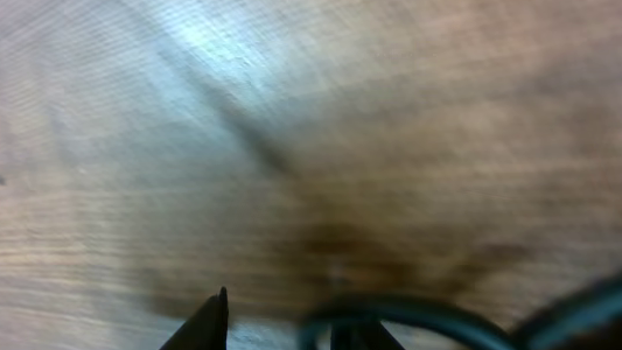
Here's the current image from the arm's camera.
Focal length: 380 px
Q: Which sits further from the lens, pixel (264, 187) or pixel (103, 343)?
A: pixel (103, 343)
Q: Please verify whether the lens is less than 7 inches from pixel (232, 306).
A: yes
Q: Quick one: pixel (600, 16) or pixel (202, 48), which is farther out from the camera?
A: pixel (202, 48)
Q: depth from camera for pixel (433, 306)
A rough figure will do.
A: 4 inches
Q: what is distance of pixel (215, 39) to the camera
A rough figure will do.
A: 4 inches
